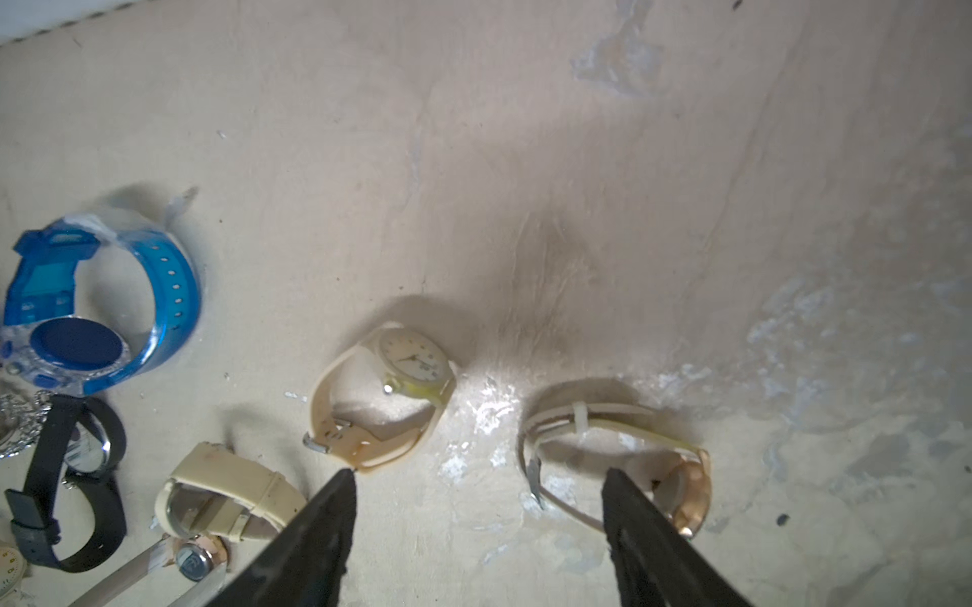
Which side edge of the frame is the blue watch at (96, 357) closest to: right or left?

left

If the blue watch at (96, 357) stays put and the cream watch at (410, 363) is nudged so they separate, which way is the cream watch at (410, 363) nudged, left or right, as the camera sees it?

right

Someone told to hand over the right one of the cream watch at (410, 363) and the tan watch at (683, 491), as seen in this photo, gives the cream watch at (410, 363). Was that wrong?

yes

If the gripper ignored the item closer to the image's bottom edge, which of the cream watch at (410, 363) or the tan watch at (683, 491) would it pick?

the cream watch

